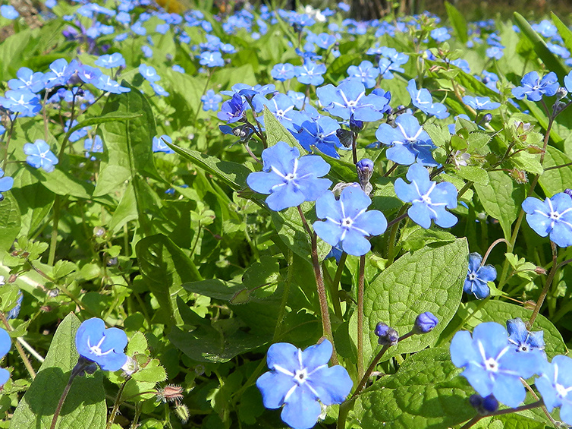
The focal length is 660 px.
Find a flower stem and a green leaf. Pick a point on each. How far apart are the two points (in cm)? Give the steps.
Flower stem: pixel (318, 280), depth ≈ 9.8 cm
Green leaf: pixel (72, 414), depth ≈ 10.5 cm
Difference in the image plane ≈ 4.5 cm
Depth difference = 10.5 - 9.8 = 0.7 cm
Distance = sqrt(difference in the image plane^2 + depth difference^2) = sqrt(4.5^2 + 0.7^2) = 4.6 cm
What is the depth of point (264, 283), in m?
0.12
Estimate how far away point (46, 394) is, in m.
0.10
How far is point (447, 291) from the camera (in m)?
0.11
